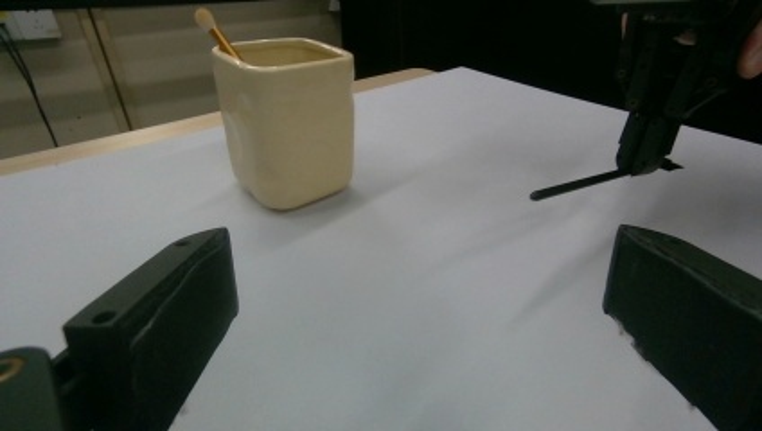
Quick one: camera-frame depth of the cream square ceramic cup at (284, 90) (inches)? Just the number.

9.7

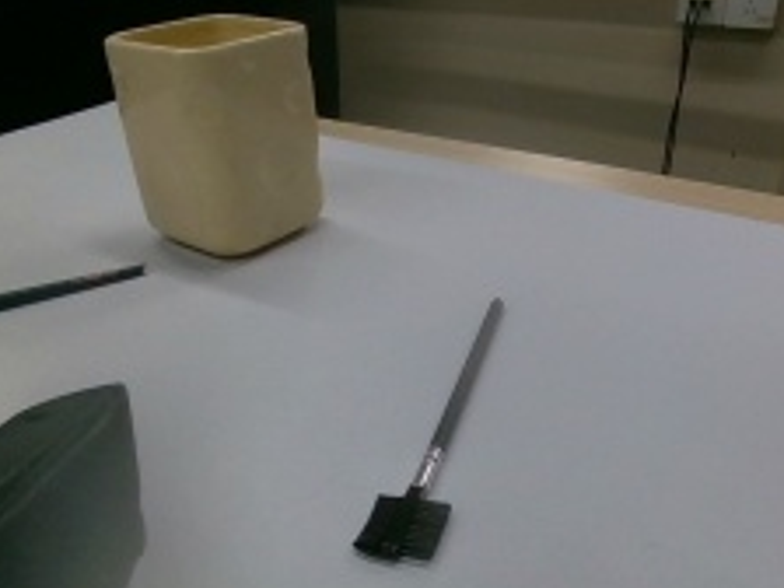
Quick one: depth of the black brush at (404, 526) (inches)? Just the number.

9.4

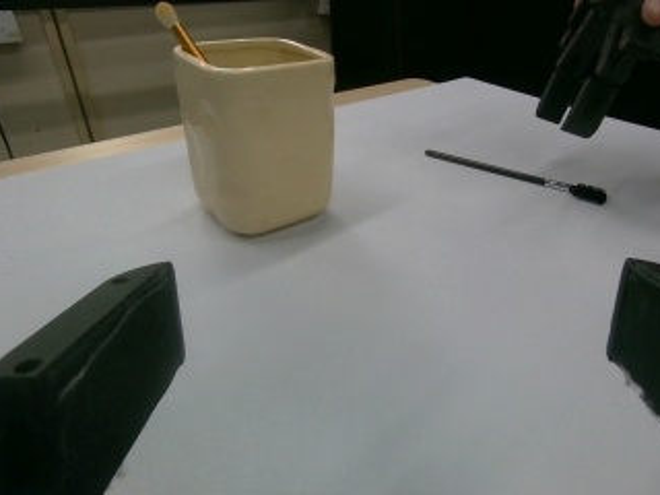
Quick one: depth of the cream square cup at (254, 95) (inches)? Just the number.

9.7

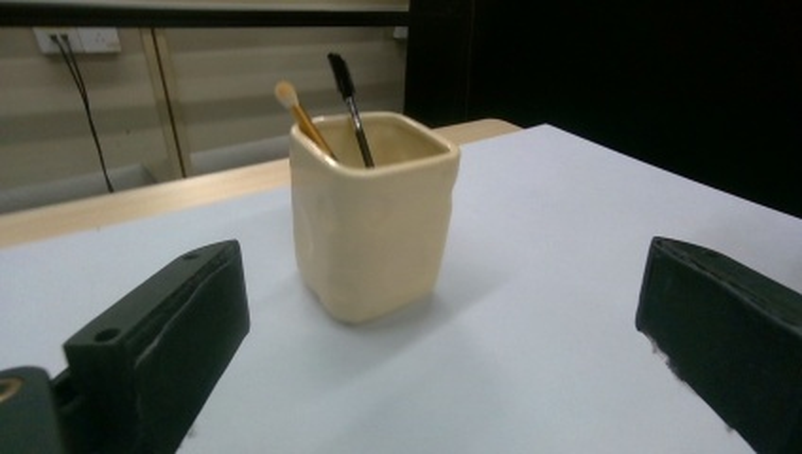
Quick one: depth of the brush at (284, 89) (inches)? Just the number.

9.1

